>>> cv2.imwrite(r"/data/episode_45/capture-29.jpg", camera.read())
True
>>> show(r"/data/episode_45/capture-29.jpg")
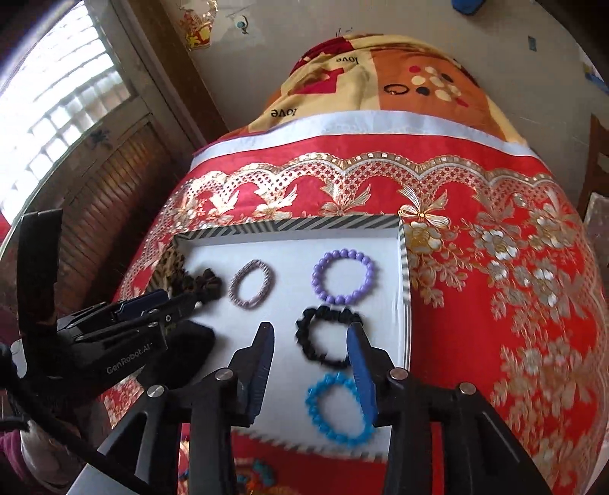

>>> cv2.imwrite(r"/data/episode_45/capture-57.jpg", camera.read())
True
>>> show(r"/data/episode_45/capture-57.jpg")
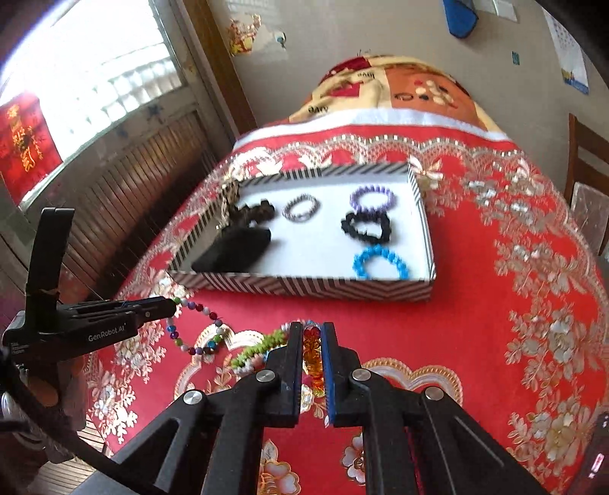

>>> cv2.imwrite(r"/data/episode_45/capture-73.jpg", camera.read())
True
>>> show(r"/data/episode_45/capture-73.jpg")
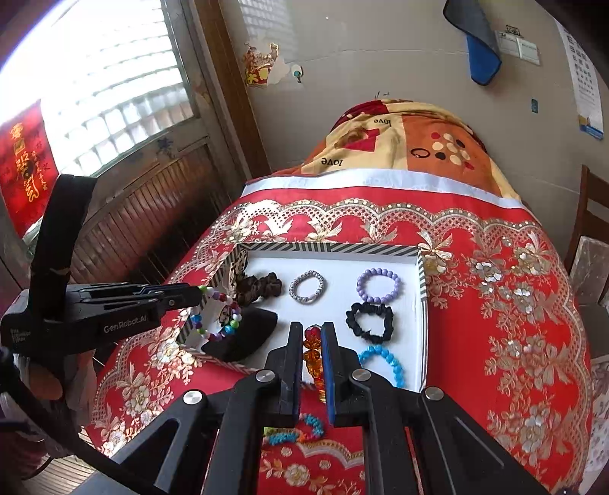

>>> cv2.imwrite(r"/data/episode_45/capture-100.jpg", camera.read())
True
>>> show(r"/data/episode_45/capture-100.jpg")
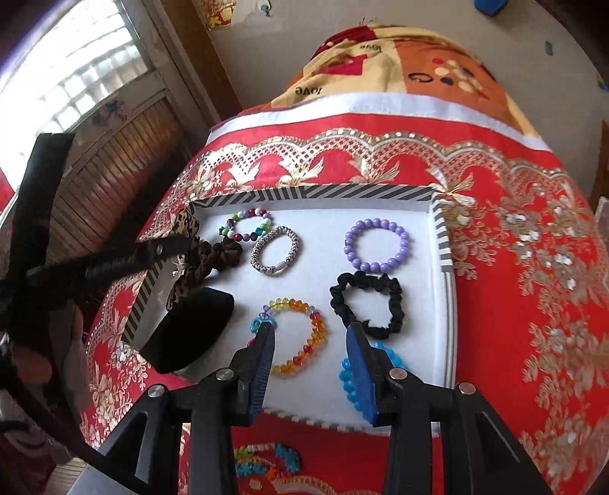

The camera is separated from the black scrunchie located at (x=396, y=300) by 184 millimeters.
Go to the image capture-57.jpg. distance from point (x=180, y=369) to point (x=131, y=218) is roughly 484 millimeters
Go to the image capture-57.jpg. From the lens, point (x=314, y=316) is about 233 millimeters away.
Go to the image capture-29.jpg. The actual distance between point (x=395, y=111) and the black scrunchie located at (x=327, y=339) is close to 343 millimeters.
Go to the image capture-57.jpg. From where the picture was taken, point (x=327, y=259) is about 275 millimeters away.
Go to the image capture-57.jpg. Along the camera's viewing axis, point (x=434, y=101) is 386 millimeters out.
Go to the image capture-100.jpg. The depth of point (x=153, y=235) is 370 millimeters.
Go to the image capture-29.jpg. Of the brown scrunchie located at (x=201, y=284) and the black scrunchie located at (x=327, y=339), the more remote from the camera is the brown scrunchie.
